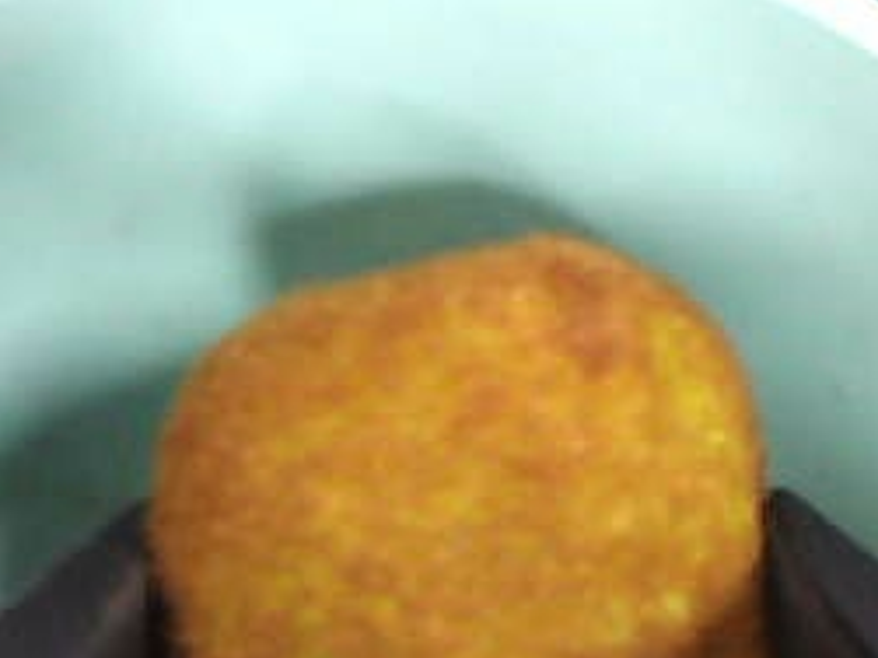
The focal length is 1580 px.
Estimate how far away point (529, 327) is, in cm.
11.0
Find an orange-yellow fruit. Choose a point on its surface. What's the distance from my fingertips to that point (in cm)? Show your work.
Where the fingertips would meet: at (483, 545), depth ≈ 12.3 cm
Orange-yellow fruit: at (463, 614), depth ≈ 9.9 cm
Forward = object depth - fingertip depth = 9.9 - 12.3 = -2.4 cm
Right of the fingertips ≈ -0.1 cm
Down from the fingertips ≈ -0.2 cm
Total distance = sqrt(forward^2 + right^2 + down^2) = sqrt((-2.4)^2 + (-0.1)^2 + (-0.2)^2) = 2.4 cm
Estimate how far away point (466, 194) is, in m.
0.142
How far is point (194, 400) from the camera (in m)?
0.111
